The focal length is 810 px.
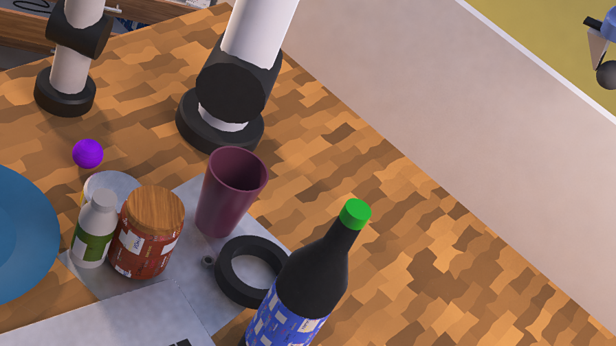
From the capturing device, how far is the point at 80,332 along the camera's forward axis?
37.54 inches

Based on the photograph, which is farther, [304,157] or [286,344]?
[304,157]

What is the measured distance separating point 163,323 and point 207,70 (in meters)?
0.38

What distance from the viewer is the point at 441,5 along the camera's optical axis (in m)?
1.30

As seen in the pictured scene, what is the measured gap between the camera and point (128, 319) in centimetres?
99.0

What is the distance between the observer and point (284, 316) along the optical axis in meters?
0.92

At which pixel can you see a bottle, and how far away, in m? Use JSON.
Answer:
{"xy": [94, 229], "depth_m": 0.981}

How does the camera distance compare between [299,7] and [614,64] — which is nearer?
[614,64]

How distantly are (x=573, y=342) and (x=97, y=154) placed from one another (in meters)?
0.79

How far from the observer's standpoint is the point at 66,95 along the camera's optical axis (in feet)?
3.89

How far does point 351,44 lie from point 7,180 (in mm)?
648

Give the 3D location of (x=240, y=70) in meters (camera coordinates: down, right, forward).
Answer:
(-0.148, -0.097, 1.161)

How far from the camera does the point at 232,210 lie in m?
1.10

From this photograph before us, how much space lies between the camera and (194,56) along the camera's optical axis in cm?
142.3

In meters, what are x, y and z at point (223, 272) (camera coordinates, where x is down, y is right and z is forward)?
(0.134, -0.113, 1.081)

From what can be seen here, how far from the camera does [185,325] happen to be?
1.02 metres

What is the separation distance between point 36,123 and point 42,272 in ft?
0.92

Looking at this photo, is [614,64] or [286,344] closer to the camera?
[286,344]

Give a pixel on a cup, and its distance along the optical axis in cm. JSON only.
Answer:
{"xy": [223, 199], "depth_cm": 108.3}

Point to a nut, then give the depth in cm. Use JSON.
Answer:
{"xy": [206, 264], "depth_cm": 110.0}
